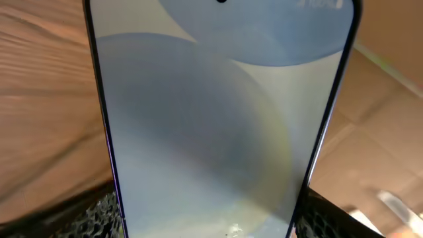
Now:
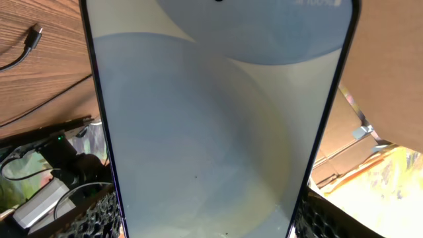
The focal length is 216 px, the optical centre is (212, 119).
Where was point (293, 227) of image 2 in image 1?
moved
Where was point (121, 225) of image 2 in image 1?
moved
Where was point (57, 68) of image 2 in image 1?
hidden
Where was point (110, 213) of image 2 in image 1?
on the gripper
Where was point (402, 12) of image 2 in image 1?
out of view
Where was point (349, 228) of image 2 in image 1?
on the gripper
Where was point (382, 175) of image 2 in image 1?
out of view
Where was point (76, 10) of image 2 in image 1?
hidden
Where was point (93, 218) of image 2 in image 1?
on the gripper
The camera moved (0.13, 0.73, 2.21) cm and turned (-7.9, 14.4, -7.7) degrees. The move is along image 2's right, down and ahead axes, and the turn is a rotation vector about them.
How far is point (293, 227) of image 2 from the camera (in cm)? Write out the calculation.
Same point in image 1: it moved, so can't triangulate
Estimated depth ≈ 9.0 cm
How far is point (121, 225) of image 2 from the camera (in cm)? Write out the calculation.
Same point in image 1: it moved, so can't triangulate
Estimated depth ≈ 9.1 cm
